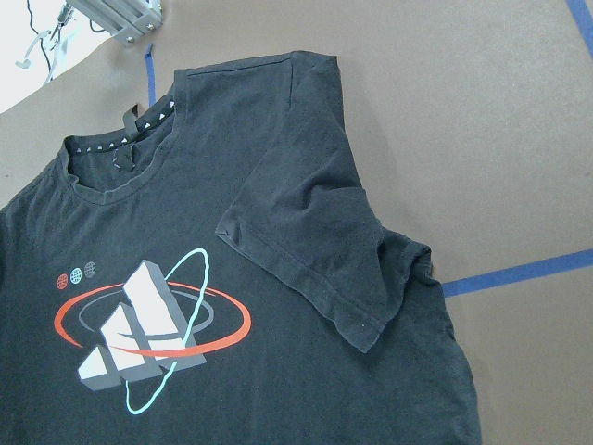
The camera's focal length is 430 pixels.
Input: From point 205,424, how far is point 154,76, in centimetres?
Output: 37.6 cm
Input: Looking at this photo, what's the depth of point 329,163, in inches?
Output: 13.0 in
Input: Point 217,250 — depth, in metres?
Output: 0.397 m
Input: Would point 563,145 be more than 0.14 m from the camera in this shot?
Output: Yes
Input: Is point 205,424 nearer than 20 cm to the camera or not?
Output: No
